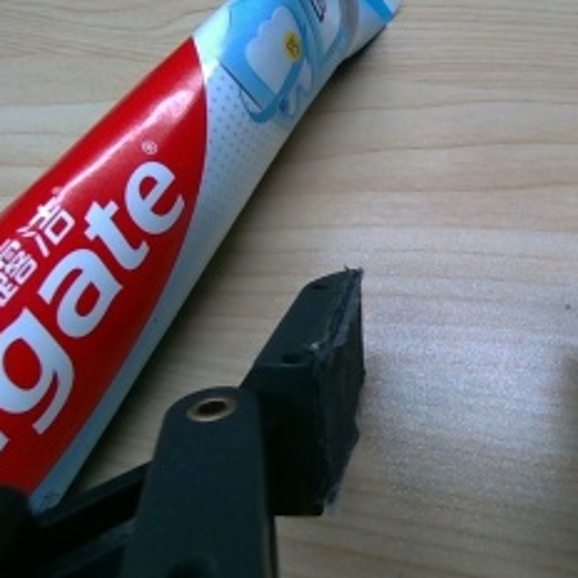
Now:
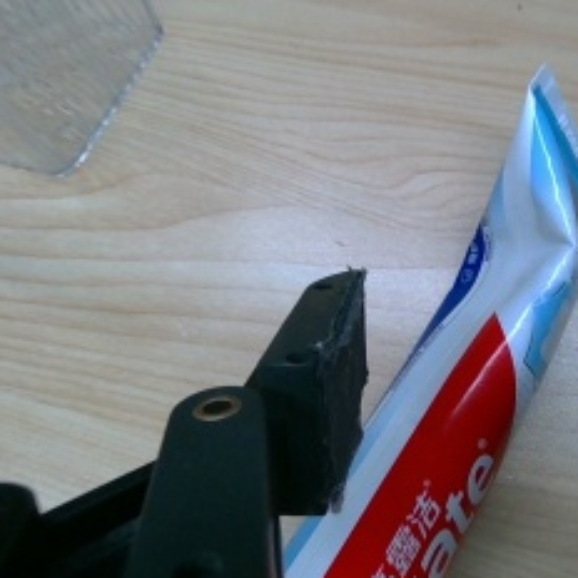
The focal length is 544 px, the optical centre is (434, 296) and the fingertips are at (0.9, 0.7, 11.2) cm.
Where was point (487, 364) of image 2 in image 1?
[171, 91]
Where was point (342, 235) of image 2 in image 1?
[92, 75]
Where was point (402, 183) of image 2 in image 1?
[168, 23]
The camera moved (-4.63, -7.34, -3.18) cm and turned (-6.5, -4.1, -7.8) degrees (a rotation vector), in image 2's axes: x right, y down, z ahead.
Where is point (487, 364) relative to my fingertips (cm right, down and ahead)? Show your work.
Same point in image 1: (171, 91)
Lens distortion: small
With the camera's turn undone = (171, 91) rotated by (6.5, 4.1, 7.8) degrees = (239, -8)
Disparity in y = -8 - 364 = -372 px
Pixels from centre = -8 - 296 = -304 px
Depth = (focal length · move down - pixels from centre · move ahead) / disparity = (544 · (-7.34) - (-304) · (-3.18)) / (-372) = (-3992.96 - 966.72) / (-372) = -4959.68 / (-372) = 13.3 cm
Right of the camera = (x - centre x) · depth / focal length = (487 - 434) · 13.3 / 544 = 1.3 cm
Down from the camera = (y - centre y) · depth / focal length = (364 - 296) · 13.3 / 544 = 1.7 cm
Offset = (right, down, depth) - fingertips = (1.3, 1.7, 13.3) - (0.9, 0.7, 11.2) = (0.4, 1.0, 2.1) cm
Is that point where the fingertips would close? no
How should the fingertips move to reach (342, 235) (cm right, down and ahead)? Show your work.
Same point in image 1: (92, 75)
Lens distortion: small
With the camera's turn undone = (92, 75) rotated by (6.5, 4.1, 7.8) degrees = (163, -33)
Disparity in y = -33 - 235 = -268 px
Pixels from centre = -33 - 296 = -329 px
Depth = (focal length · move down - pixels from centre · move ahead) / disparity = (544 · (-7.34) - (-329) · (-3.18)) / (-268) = (-3992.96 - 1046.22) / (-268) = -5039.18 / (-268) = 18.8 cm
Right of the camera = (x - centre x) · depth / focal length = (342 - 434) · 18.8 / 544 = -3.2 cm
Down from the camera = (y - centre y) · depth / focal length = (235 - 296) · 18.8 / 544 = -2.1 cm
Offset = (right, down, depth) - fingertips = (-3.2, -2.1, 18.8) - (0.9, 0.7, 11.2) = (-4.1, -2.8, 7.6) cm
Is that point where the fingertips would close? no
